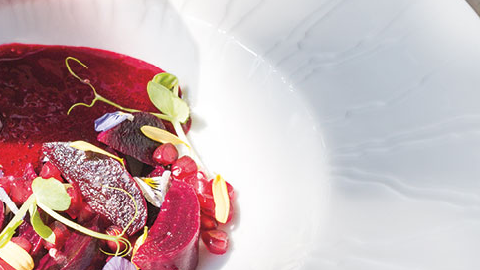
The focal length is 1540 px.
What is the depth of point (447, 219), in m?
0.452
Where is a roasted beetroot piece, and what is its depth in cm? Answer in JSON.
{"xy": [101, 184], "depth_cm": 48.5}
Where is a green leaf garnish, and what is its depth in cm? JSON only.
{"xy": [92, 232], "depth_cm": 48.0}
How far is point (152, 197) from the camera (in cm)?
49.1
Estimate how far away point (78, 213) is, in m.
0.488
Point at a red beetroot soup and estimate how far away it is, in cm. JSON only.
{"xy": [1, 128], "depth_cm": 52.6}
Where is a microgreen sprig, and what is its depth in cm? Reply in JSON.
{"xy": [92, 88], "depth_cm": 53.5}
